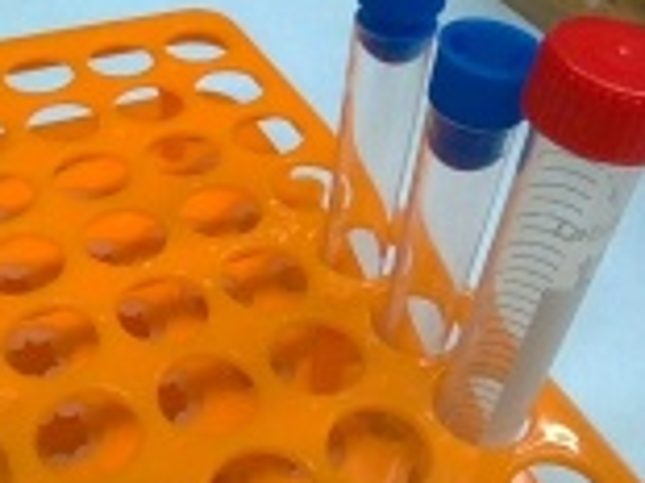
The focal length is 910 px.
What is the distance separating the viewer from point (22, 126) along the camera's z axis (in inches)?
8.51

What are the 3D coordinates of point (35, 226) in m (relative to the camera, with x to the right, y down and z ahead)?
(-0.061, -0.003, 0.190)

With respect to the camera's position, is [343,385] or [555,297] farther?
[343,385]

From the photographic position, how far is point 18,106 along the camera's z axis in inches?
8.72

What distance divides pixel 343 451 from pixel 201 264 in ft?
0.162

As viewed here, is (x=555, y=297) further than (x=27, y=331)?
No

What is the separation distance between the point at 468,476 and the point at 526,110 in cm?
6.8

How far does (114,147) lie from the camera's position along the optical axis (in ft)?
0.700

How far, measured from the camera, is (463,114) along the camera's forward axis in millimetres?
136

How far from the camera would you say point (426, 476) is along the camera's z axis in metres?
0.158

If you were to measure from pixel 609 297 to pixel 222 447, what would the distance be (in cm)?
15.0

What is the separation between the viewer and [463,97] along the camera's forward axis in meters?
0.134

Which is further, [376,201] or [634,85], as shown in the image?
[376,201]

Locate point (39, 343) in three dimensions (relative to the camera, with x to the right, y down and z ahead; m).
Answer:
(-0.055, 0.020, 0.175)

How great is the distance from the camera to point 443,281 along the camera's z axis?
165 mm

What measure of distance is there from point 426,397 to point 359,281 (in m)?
0.031

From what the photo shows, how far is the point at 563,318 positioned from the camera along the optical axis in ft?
0.475
